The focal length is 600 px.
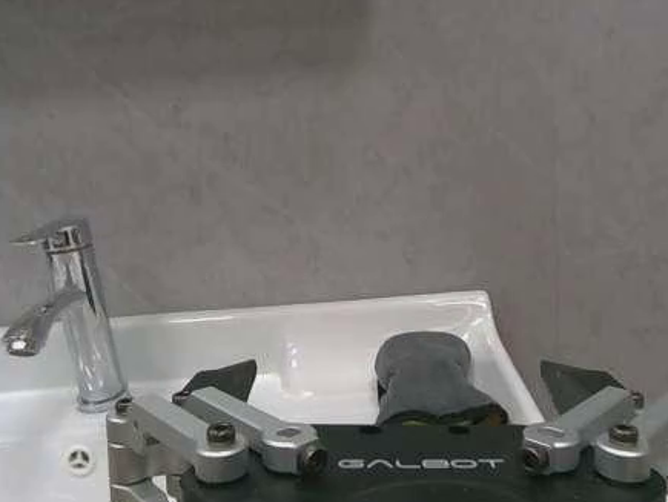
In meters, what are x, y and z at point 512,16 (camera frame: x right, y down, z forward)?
(0.175, -0.231, 0.571)

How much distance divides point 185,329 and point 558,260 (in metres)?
0.402

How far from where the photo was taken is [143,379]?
0.646 meters

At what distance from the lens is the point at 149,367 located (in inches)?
25.46

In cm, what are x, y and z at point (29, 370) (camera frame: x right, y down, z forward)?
(-31.9, 12.6, 65.0)

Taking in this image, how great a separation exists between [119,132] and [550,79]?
43.9 centimetres

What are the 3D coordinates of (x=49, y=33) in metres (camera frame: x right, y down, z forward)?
(-0.280, -0.216, 0.599)

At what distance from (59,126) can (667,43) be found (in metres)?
0.617

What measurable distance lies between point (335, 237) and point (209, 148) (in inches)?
6.21

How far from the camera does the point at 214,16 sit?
587 mm

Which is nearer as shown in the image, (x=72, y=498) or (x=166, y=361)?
(x=72, y=498)

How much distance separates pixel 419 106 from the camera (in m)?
0.596

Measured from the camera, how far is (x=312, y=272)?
64.3 cm

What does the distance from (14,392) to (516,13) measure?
0.646 meters

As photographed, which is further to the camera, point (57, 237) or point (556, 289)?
point (556, 289)

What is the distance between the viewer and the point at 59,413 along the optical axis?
606 mm

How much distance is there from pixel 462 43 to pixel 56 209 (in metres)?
0.451

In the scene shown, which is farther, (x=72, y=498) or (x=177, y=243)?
(x=177, y=243)

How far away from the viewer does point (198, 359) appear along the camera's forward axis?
64.4cm

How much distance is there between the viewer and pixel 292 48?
0.590 meters

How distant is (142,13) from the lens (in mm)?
590
